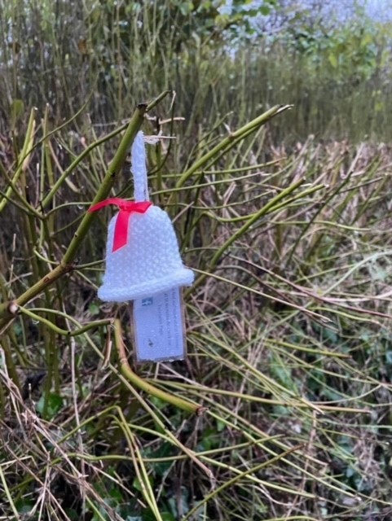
The red ribbon bow: how wide? Roughly 42 millimetres.
The green stem @ 231,141: how wide? Roughly 9 millimetres.
The paper tag: how wide? Roughly 39 millimetres.
Tell me the actual length of the knitted white bell. Roughly 125 millimetres.
What's nearer the camera in this picture, the green stem @ 231,141 or the knitted white bell? The knitted white bell.
